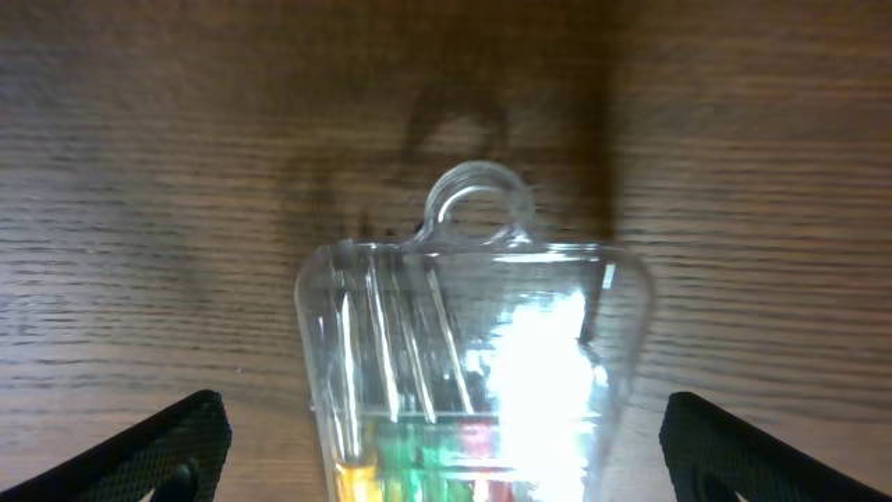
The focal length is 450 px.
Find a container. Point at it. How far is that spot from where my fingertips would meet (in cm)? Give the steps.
Where the fingertips would meet: pixel (440, 415), depth ≈ 9.5 cm
Container: pixel (471, 333), depth ≈ 11.4 cm
Ahead = object depth − fingertip depth = 11.4 − 9.5 = 1.9 cm
Right of the fingertips ≈ 0.8 cm
Down from the fingertips ≈ -1.4 cm
Total distance = √(ahead² + right² + down²) = √(1.9² + 0.8² + (-1.4)²) = 2.5 cm
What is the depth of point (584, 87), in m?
0.088
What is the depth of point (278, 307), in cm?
11.1
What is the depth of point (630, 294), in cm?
11.2
